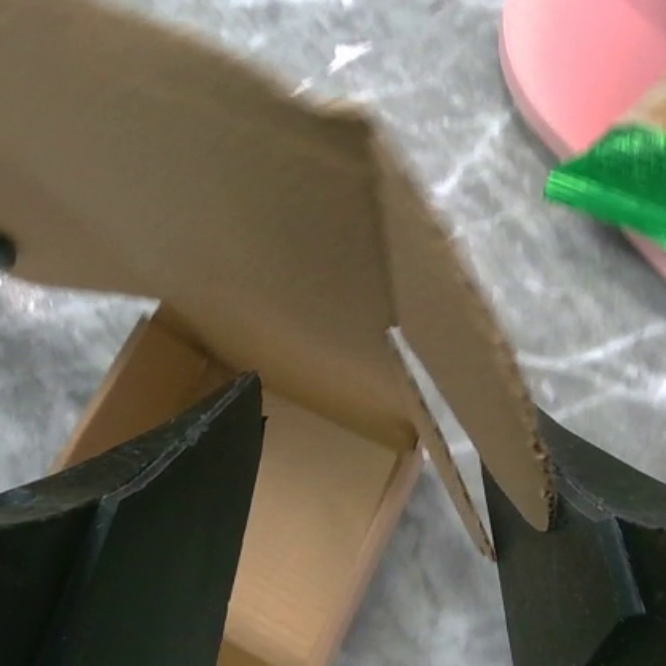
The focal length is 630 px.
State the lateral offset of the paper box seen at (145,166) with respect to the gripper tips. Answer in centimetres.
Approximately 4.1 centimetres left.
What is the depth gap between the gripper fingertips and the paper box seen at (145,166), along the approach direction only? Answer in centimetres.
1.5 centimetres in the pointing direction.
